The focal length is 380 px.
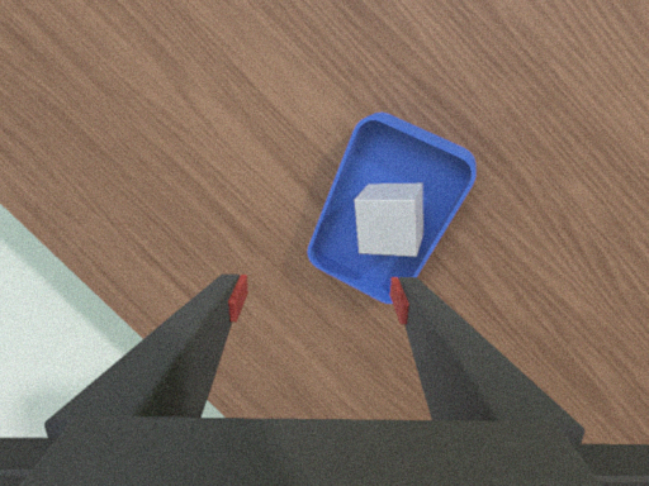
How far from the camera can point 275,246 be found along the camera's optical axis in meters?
0.285

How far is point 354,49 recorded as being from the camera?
211mm

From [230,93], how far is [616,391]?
313mm

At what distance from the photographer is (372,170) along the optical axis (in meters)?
0.232

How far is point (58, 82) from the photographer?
11.54 inches

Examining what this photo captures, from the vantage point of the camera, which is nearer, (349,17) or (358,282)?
(349,17)

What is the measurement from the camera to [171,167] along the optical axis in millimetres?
289

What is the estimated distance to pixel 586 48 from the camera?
0.577 ft

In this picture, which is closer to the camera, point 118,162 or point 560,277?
point 560,277

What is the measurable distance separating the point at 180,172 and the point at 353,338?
0.605 feet

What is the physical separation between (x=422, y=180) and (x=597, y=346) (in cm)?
14.8

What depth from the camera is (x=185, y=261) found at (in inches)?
12.81

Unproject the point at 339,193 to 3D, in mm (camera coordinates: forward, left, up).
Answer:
(246, -9, 33)

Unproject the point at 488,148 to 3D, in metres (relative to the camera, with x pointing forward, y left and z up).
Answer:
(0.208, -0.090, 0.052)

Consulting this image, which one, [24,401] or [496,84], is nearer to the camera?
[496,84]

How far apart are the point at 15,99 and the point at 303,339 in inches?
12.34

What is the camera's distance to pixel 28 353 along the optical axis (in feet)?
1.663
